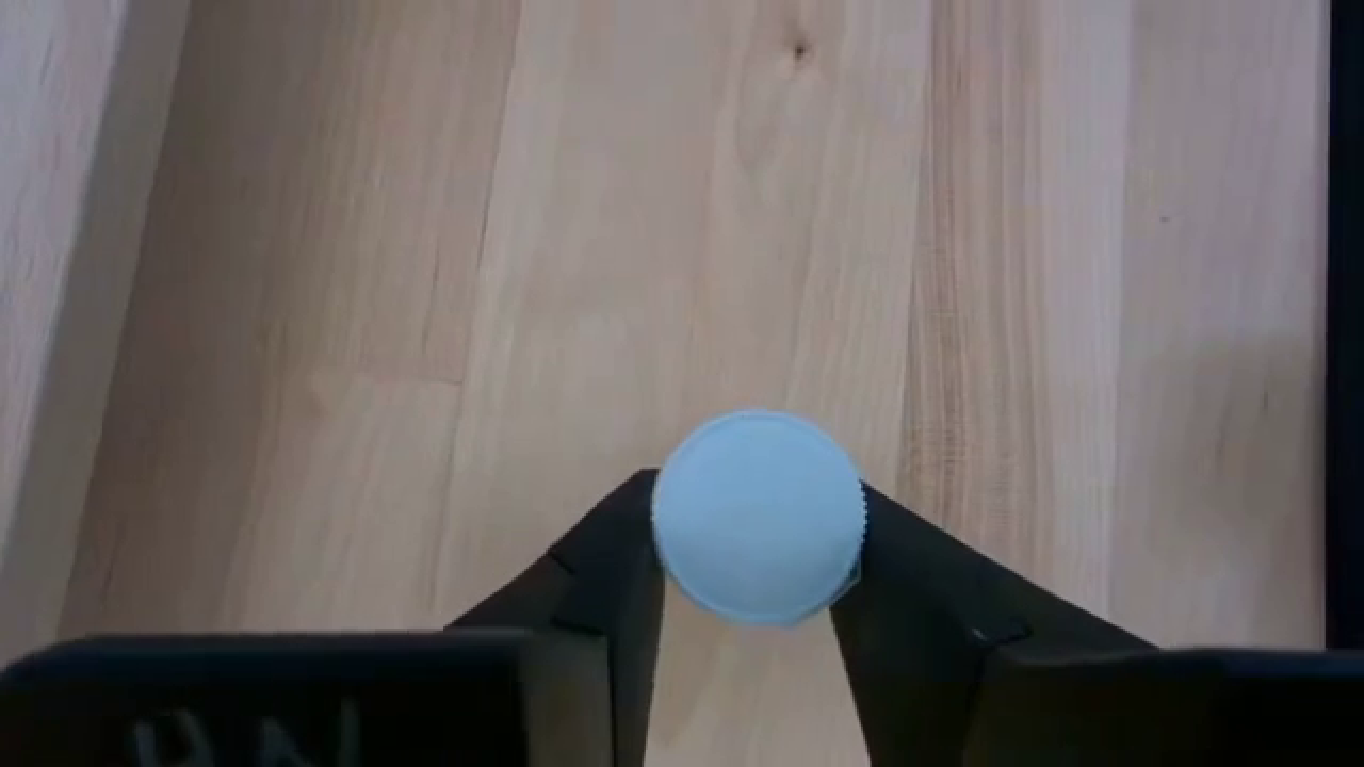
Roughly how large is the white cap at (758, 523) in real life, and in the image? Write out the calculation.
Real size ~ 2.7 cm
Endpoints: (758, 410), (758, 625)
Apparent size = 625 - 410 = 215 px
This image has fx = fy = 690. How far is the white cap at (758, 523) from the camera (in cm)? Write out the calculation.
Depth = focal length * real size / apparent size = 690 * 2.7 / 215 = 8.7 cm
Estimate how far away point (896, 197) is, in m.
0.155
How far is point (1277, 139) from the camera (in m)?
0.160
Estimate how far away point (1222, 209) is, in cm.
15.7
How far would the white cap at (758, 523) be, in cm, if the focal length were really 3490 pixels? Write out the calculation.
Depth = focal length * real size / apparent size = 3490 * 2.7 / 215 = 43.8 cm
